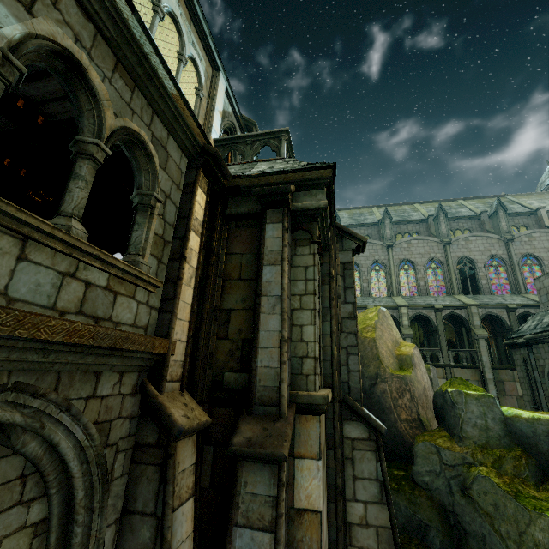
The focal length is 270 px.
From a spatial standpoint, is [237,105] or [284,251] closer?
[284,251]

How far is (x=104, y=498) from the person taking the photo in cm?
294

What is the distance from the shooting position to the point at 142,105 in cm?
376

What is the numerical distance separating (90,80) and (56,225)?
5.41 feet

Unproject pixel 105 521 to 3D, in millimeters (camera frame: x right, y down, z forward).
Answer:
(-1802, 2623, 2920)

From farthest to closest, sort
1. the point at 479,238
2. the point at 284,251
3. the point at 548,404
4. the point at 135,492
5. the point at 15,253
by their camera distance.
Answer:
the point at 479,238 → the point at 548,404 → the point at 284,251 → the point at 135,492 → the point at 15,253

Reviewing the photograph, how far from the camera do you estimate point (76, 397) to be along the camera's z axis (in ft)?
8.73

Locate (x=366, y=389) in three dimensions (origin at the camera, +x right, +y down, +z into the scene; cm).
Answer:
(292, 365, 870)

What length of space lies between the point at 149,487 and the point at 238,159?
396 inches

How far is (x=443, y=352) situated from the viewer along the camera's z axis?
2486 cm

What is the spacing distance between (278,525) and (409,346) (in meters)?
8.33

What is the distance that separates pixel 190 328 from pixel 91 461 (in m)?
1.91

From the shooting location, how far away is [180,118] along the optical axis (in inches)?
167

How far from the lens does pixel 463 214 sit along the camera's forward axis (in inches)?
1410

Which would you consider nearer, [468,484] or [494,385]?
[468,484]

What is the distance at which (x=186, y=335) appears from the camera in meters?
4.24

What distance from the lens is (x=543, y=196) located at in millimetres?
37500

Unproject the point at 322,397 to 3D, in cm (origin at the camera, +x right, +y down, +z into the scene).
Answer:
(74, 192, 429)

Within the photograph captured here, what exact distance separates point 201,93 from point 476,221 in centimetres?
3844

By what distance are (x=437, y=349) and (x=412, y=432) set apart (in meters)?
20.6

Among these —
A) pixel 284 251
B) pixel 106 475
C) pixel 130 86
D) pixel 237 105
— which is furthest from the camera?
pixel 237 105

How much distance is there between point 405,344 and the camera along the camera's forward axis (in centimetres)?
1038

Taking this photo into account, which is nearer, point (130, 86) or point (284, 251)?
point (130, 86)
